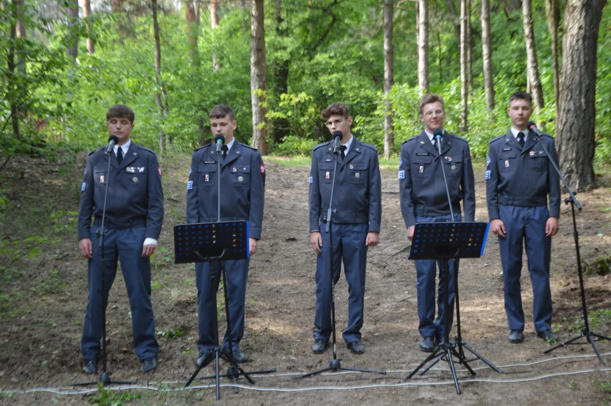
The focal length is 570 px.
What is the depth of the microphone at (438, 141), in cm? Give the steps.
Opposite edges: (439, 128), (439, 154)
Real size parallel to the image plane ≈ 22.2 cm
Size in the image = 154 − 128 = 26 px
Distance = focal length × real size / size in the image = 570 × 22.2 / 26 = 486.7 cm
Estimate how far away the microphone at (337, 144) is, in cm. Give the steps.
Opposite edges: (337, 130), (337, 154)
Real size parallel to the image plane ≈ 20.8 cm
Size in the image = 154 − 130 = 24 px
Distance = focal length × real size / size in the image = 570 × 20.8 / 24 = 494.0 cm
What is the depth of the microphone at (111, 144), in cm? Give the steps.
Opposite edges: (114, 135), (110, 152)
Real size parallel to the image plane ≈ 15.0 cm
Size in the image = √((114 − 110)² + (152 − 135)²) = 17 px
Distance = focal length × real size / size in the image = 570 × 15.0 / 17 = 502.9 cm
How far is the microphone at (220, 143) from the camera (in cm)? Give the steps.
Opposite edges: (219, 134), (219, 153)
Real size parallel to the image plane ≈ 15.5 cm
Size in the image = 153 − 134 = 19 px
Distance = focal length × real size / size in the image = 570 × 15.5 / 19 = 465.0 cm
